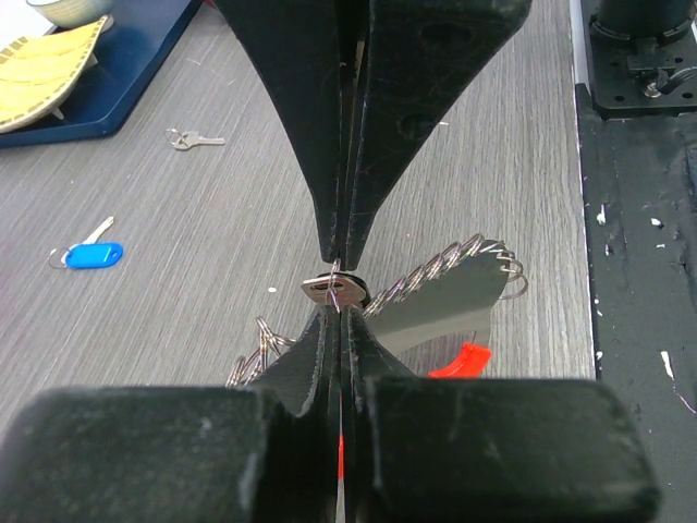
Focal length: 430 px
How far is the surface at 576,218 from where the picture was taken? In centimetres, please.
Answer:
26.2 cm.
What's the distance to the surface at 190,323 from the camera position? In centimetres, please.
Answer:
28.1 cm.
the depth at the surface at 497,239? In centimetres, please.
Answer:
26.7 cm.
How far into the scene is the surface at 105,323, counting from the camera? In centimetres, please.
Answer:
29.7 cm.
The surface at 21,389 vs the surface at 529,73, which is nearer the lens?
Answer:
The surface at 21,389.
